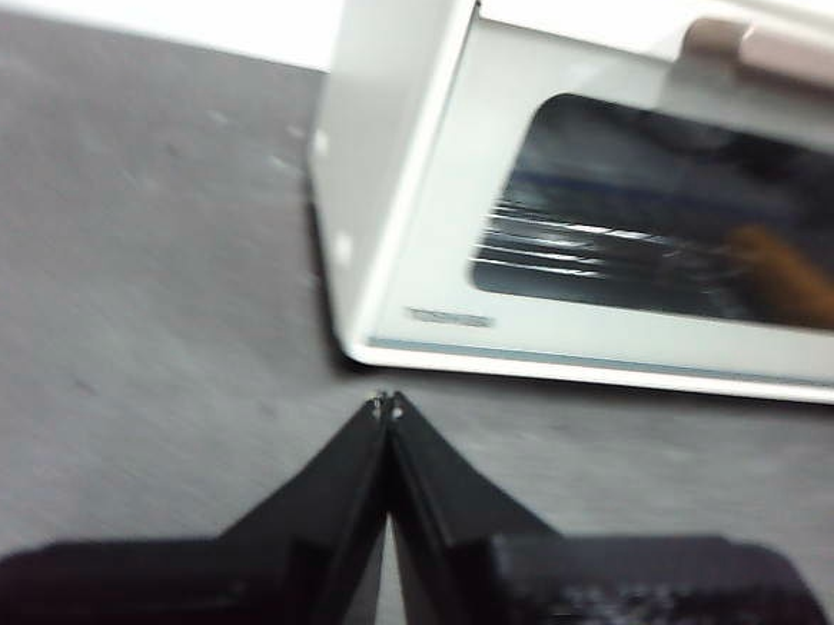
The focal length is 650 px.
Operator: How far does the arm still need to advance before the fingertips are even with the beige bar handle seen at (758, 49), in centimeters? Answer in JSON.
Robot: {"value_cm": 10.5}
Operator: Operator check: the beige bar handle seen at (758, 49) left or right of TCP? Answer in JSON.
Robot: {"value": "right"}
